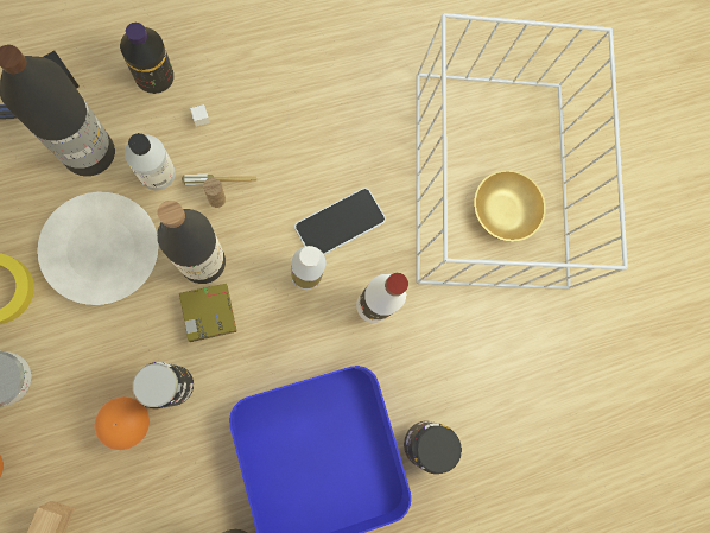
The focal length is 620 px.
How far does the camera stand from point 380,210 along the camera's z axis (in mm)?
1086

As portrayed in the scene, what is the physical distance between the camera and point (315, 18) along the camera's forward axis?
1152 millimetres

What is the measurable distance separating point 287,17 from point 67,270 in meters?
0.594

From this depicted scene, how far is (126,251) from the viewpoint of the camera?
1.029m

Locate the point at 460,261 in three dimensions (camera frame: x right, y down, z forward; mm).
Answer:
(151, -7, 889)

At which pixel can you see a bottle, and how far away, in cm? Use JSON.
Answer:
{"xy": [308, 267], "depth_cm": 91.6}

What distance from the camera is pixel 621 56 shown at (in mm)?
1209

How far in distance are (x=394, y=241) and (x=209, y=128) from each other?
38.0cm

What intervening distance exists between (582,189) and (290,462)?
71.3cm

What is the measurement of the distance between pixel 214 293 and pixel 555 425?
2.023ft

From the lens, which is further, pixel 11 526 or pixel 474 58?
pixel 474 58

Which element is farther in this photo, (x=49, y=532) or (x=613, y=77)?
(x=613, y=77)

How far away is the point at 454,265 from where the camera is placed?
1.091 metres

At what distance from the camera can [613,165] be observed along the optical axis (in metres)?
1.162

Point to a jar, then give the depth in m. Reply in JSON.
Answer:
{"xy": [432, 446], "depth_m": 0.934}

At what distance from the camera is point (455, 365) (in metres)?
1.057

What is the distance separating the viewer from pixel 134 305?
101.8 cm

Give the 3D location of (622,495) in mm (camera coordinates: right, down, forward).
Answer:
(455, 389, 1046)

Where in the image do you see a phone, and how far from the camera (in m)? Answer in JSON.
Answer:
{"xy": [341, 222], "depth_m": 1.074}

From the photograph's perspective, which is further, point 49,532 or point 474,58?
point 474,58
